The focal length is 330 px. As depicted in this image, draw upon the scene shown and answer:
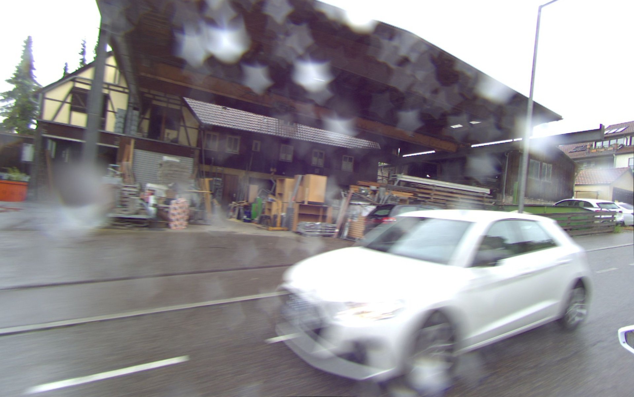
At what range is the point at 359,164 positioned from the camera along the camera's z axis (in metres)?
27.4

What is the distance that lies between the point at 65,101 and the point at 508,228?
74.3 feet

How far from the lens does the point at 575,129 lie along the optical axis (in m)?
17.0

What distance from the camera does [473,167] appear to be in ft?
88.4

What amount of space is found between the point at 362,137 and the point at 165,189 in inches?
757

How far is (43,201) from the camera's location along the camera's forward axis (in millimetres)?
15145

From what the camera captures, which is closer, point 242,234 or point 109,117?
point 242,234

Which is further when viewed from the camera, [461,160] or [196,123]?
[461,160]

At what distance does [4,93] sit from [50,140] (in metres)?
12.3

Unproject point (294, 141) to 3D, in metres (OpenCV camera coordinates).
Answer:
(-2.01, -4.54, 25.74)

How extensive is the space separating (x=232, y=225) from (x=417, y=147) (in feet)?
66.4

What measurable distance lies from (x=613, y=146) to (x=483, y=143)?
30.9 meters

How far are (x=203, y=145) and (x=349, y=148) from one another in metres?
11.5

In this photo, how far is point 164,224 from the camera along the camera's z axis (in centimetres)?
1076

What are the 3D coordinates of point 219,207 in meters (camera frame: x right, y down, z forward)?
(-6.63, 0.44, 21.47)

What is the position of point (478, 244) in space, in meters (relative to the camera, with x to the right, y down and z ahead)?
(1.80, 0.48, 3.67)

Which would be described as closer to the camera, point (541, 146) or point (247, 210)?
point (247, 210)

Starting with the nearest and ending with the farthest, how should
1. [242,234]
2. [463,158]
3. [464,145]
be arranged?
[242,234] → [464,145] → [463,158]

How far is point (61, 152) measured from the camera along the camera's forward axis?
74.1 feet

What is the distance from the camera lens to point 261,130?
2464 centimetres

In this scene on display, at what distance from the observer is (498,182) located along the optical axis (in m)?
21.2

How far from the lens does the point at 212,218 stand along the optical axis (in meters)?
14.5

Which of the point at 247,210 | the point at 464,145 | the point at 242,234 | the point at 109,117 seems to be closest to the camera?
the point at 242,234
